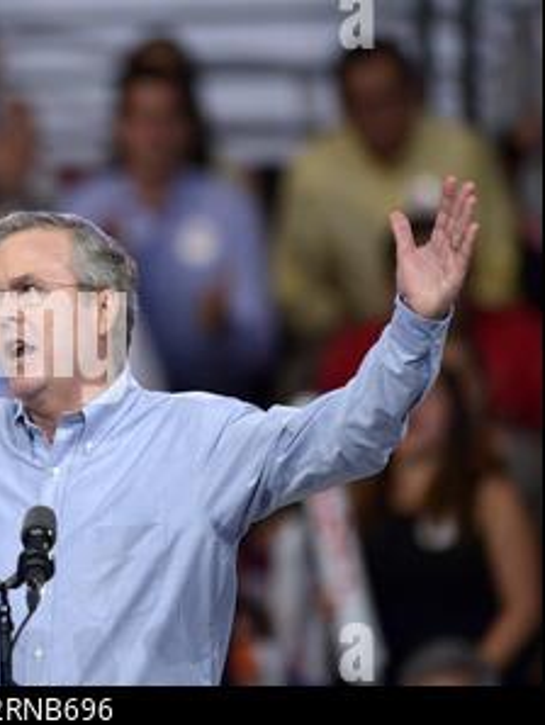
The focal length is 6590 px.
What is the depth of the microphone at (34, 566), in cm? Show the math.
Edges: (42, 505), (31, 612)
Real size across the view ≈ 15.2 cm
Apparent size = √((42 − 31)² + (612 − 505)²) = 108 px
Depth = focal length × real size ÷ apparent size = 6590 × 15.2 ÷ 108 = 927.5 cm
